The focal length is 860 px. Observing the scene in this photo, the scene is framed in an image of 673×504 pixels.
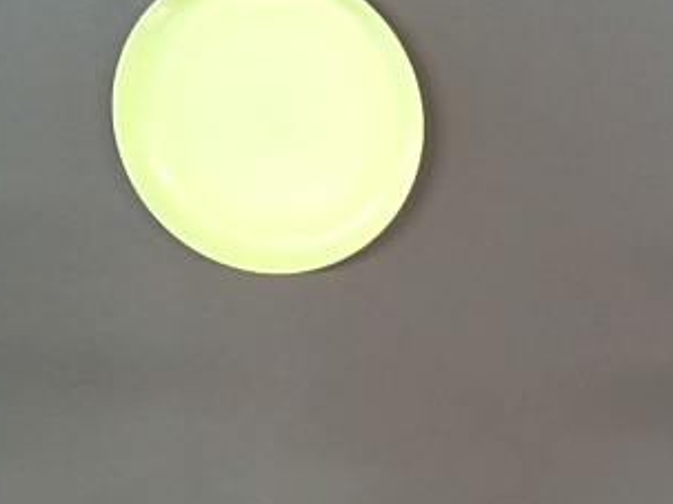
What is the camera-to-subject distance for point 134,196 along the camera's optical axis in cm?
57.6

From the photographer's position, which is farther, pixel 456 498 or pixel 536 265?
pixel 456 498

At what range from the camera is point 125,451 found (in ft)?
2.057

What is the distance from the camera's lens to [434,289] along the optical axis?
22.09 inches

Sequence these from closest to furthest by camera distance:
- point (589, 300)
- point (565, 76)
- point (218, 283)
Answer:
1. point (565, 76)
2. point (589, 300)
3. point (218, 283)

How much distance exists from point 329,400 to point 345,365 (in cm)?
2.9

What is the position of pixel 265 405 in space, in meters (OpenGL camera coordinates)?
(-0.047, -0.106, -0.601)

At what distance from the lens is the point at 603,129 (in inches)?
20.39

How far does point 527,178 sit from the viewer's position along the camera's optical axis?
533 millimetres

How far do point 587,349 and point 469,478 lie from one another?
0.413ft

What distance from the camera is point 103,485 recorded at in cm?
63.7

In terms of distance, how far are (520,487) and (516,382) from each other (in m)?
0.081

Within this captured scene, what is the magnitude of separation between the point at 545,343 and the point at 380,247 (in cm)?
12.6

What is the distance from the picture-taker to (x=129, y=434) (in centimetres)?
62.2

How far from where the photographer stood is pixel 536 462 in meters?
0.583

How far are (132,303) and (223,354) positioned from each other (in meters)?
0.068

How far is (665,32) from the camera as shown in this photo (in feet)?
1.632

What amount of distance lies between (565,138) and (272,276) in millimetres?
208

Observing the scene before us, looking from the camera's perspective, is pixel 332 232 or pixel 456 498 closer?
pixel 332 232

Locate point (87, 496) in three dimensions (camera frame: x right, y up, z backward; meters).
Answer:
(-0.176, -0.176, -0.642)

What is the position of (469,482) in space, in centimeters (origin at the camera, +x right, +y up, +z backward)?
(9.4, -16.4, -59.4)

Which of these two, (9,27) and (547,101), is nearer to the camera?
(547,101)

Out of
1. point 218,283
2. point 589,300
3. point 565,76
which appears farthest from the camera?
point 218,283
